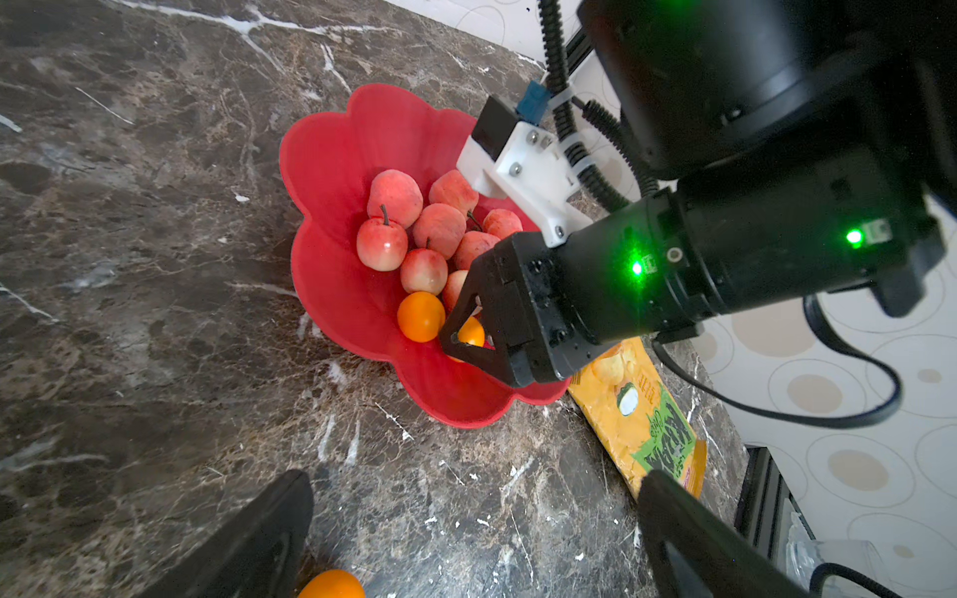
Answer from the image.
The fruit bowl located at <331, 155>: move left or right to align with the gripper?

Right

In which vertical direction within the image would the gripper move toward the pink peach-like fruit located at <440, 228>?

Up

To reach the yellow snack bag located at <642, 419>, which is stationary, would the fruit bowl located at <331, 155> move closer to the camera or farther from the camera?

Farther

